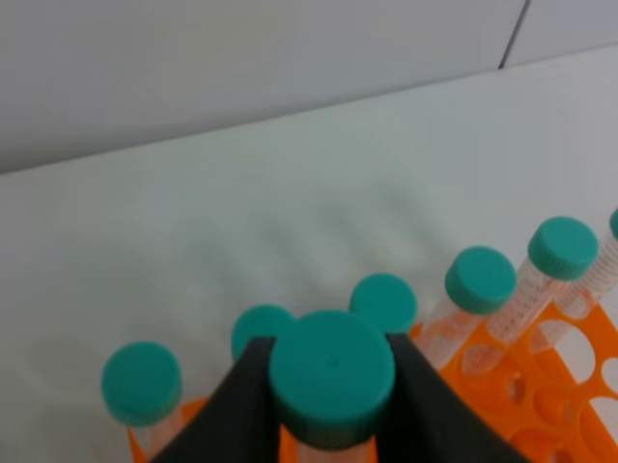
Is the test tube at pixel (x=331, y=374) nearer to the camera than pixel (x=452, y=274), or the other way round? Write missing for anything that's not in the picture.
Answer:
test tube at pixel (x=331, y=374)
